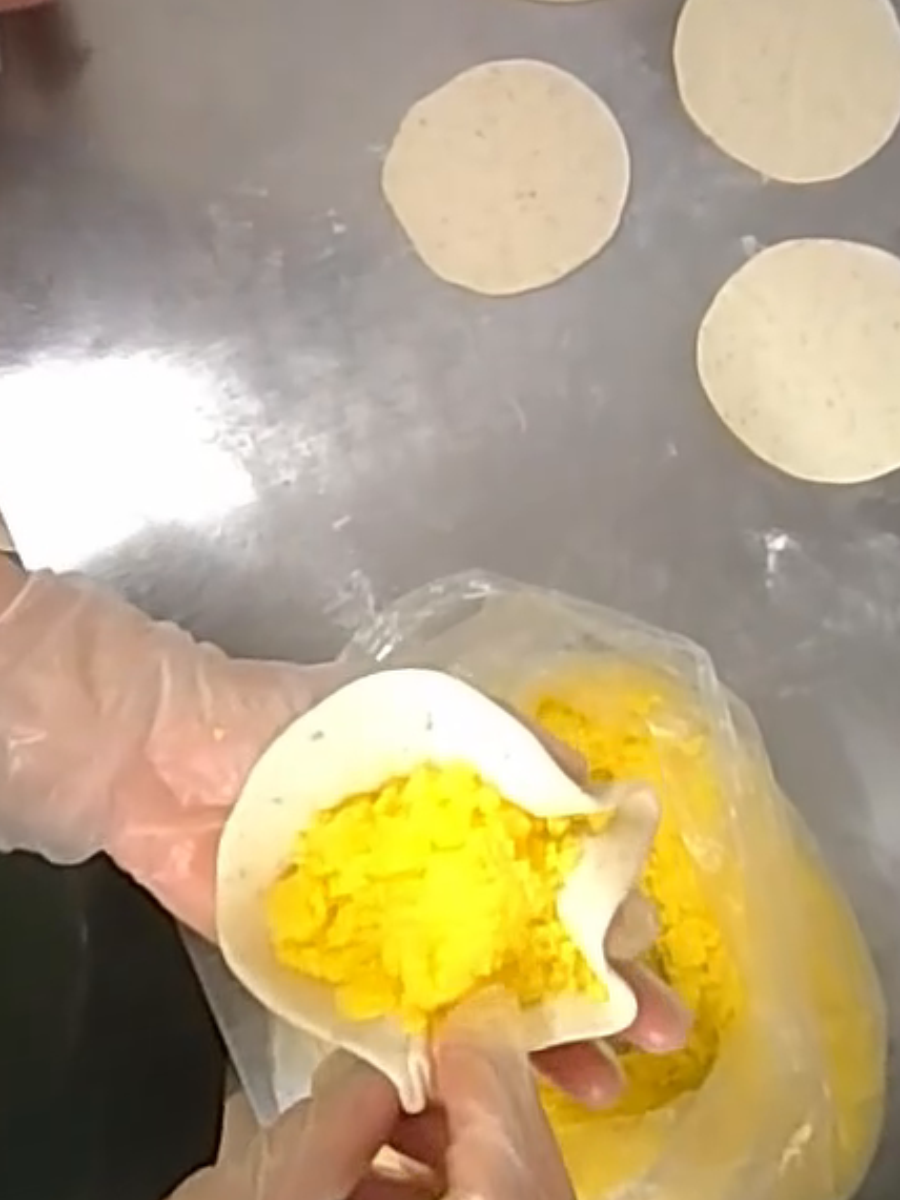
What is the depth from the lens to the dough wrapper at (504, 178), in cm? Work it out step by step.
Edge pixels: (380, 179), (630, 178)
Real span parallel to the image plane ≈ 12.9 cm
Apparent span = √((630 - 380)² + (179 - 178)²) = 250 px
Focal length ≈ 1200 px
Distance from the camera = focal length × real span / apparent span = 1200 × 12.9 / 250 = 61.9 cm
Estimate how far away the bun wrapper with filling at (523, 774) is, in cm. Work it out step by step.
Edge pixels: (416, 668), (416, 1113)
Real span parallel to the image plane ≈ 11.0 cm
Apparent span = 1113 - 668 = 445 px
Distance from the camera = focal length × real span / apparent span = 1200 × 11.0 / 445 = 29.7 cm
